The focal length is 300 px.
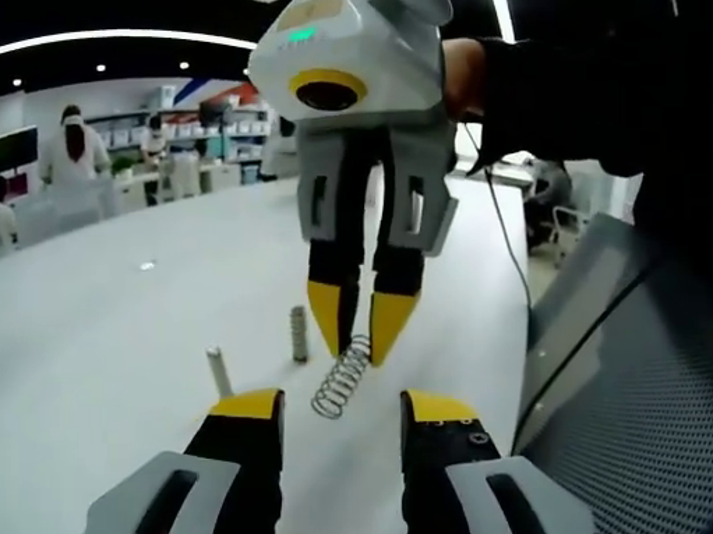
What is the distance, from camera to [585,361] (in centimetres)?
17.8

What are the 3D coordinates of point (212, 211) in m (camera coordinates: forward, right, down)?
(0.852, -0.459, -0.175)

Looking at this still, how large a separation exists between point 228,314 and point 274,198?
0.76 m

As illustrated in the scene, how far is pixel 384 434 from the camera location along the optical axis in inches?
7.77

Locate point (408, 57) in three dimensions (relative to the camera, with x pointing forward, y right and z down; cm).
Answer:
(7.8, 1.7, -6.8)

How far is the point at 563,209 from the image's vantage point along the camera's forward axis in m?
2.63

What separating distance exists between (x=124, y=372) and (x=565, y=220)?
3739mm

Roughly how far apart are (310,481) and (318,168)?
19.5 cm

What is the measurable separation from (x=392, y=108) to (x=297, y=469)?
21.8 centimetres

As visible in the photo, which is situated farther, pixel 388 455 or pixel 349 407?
pixel 349 407

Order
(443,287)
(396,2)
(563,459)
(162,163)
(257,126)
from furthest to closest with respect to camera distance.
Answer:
(257,126)
(162,163)
(443,287)
(563,459)
(396,2)

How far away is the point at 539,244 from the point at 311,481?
3530 millimetres

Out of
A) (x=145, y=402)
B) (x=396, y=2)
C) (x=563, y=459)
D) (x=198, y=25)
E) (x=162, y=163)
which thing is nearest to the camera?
(x=396, y=2)

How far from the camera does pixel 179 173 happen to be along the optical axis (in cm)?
238.2

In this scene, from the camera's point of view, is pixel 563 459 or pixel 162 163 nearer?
pixel 563 459

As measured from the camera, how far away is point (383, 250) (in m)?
0.14

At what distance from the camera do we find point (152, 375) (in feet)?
0.72

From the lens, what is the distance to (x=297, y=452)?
0.581 ft

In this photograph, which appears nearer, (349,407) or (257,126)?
(349,407)

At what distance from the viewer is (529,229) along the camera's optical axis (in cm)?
286.5

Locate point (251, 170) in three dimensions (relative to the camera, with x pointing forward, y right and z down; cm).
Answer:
(391.8, -151.3, -138.2)

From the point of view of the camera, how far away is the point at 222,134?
3624 mm

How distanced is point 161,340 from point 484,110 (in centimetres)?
38.3
